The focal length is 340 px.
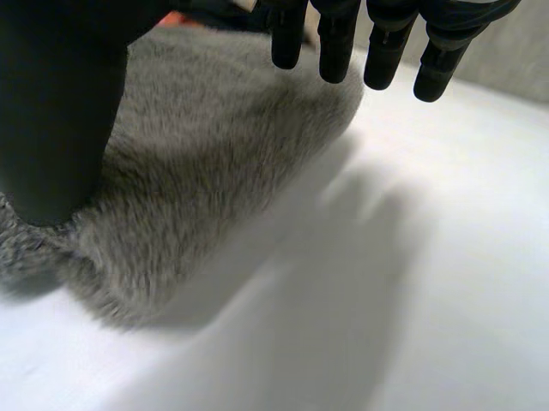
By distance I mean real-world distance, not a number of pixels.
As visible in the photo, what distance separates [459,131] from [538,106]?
0.985 feet

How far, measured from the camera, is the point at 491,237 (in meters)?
0.188

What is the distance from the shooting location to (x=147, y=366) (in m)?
0.111

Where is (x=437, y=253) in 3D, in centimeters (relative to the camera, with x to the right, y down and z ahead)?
(8.4, 2.6, 17.1)

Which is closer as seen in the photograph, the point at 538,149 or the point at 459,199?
the point at 459,199

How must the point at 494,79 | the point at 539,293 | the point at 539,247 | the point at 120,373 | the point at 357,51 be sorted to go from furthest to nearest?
the point at 357,51 → the point at 494,79 → the point at 539,247 → the point at 539,293 → the point at 120,373

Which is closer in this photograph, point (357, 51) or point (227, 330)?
point (227, 330)

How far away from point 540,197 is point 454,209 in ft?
0.289

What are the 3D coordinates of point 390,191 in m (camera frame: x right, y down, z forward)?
(0.075, -0.007, 0.213)

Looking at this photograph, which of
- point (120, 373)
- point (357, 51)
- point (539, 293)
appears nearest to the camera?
point (120, 373)

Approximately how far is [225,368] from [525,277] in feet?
0.495

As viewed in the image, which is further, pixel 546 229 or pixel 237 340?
pixel 546 229

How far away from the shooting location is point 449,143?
0.977 feet

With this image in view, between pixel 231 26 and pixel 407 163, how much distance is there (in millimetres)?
361

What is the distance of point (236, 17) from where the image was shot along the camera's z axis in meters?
0.477

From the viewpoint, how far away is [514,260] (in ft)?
0.573

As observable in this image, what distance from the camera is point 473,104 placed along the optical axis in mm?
437

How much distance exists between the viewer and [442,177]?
0.240m

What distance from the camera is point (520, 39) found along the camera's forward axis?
0.509 m

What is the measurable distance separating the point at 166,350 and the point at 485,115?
439 mm

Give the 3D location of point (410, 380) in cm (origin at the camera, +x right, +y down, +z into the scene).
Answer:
(4.8, 6.2, 11.6)

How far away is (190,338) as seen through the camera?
0.119 meters

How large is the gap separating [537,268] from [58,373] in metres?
0.216
